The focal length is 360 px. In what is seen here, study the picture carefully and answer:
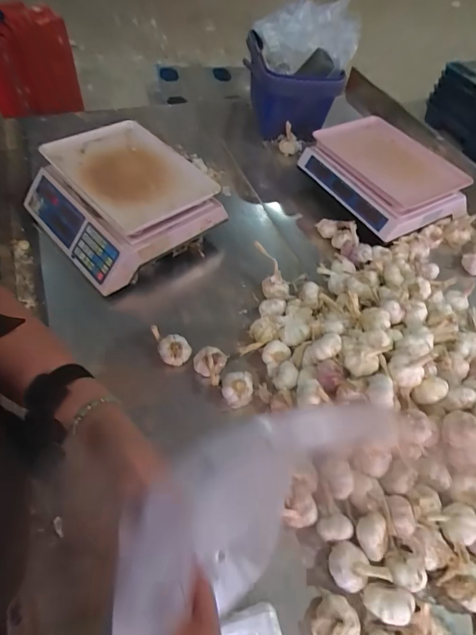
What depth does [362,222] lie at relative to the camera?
2.775 ft

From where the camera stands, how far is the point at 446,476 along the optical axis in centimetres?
52.8

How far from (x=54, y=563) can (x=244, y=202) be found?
32.71 inches

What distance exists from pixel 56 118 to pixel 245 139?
57.4 cm

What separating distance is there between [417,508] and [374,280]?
1.408ft

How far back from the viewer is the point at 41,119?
3.447ft

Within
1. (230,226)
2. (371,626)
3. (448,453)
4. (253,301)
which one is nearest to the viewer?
(371,626)

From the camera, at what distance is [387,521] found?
19.55 inches

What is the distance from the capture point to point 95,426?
32.3 centimetres

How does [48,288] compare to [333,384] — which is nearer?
[333,384]

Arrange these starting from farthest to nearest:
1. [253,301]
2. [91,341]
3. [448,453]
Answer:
[253,301]
[91,341]
[448,453]

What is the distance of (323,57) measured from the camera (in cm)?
93.5

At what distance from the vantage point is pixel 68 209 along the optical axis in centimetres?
73.4

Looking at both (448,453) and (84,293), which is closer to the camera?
(448,453)

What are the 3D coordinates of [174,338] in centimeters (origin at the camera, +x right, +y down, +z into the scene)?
(-11.1, 3.7, 62.8)

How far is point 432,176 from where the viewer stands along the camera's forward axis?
2.878ft

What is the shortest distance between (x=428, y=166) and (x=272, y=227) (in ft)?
1.34

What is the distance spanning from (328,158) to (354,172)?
0.08m

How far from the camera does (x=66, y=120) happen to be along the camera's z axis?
42.41 inches

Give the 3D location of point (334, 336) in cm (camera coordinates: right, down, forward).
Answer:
(16.1, 3.1, 59.6)

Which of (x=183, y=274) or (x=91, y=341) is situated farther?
(x=183, y=274)

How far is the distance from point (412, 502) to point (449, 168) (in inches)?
29.86

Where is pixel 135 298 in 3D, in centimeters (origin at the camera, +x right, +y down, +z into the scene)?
(-21.1, -3.8, 73.9)
